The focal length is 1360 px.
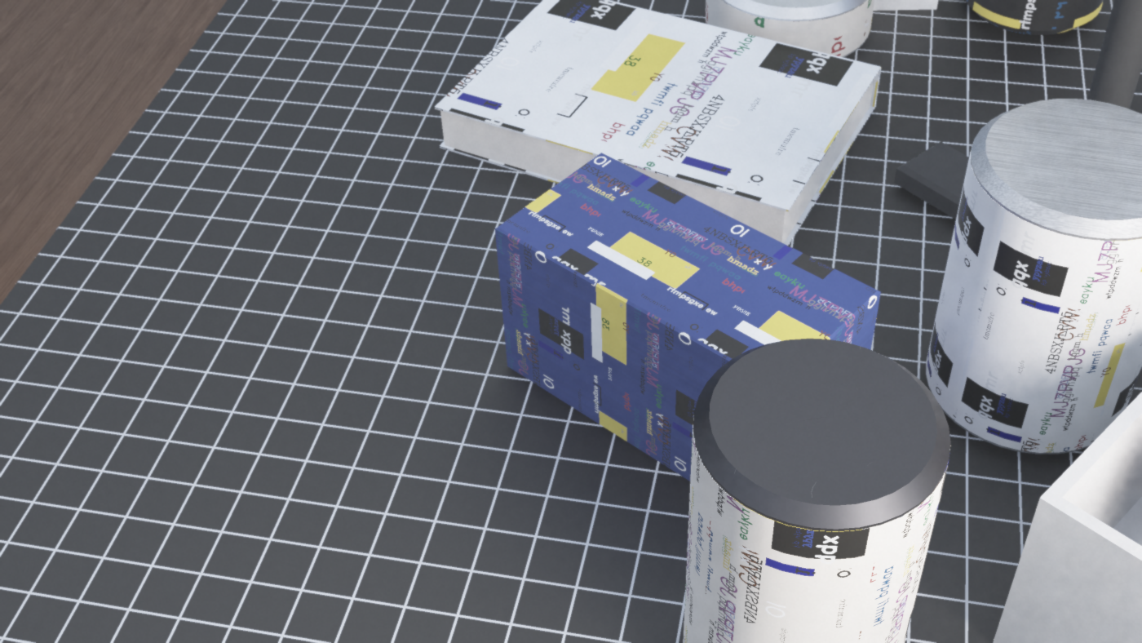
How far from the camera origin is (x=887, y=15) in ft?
2.35

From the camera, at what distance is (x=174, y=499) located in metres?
0.49

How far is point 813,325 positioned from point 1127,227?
0.331ft

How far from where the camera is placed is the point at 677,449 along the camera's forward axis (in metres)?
0.49

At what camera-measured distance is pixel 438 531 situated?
481 mm

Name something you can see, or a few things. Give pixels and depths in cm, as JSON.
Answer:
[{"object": "book", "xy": [665, 108], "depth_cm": 62.3}, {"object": "box", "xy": [654, 301], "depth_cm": 45.8}]

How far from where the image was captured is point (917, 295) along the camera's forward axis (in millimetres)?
561

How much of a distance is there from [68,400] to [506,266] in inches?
7.24

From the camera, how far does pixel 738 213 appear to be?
0.58m

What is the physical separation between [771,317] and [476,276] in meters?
0.17

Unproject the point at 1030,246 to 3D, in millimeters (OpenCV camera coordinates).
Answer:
(147, -24, 435)

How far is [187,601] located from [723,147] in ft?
0.97

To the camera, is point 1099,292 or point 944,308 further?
point 944,308

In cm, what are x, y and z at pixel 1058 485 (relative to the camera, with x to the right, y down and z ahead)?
(14.0, 4.7, 39.2)

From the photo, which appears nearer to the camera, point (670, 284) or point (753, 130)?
point (670, 284)

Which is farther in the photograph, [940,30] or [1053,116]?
[940,30]

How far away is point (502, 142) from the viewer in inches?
24.62

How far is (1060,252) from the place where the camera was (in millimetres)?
430
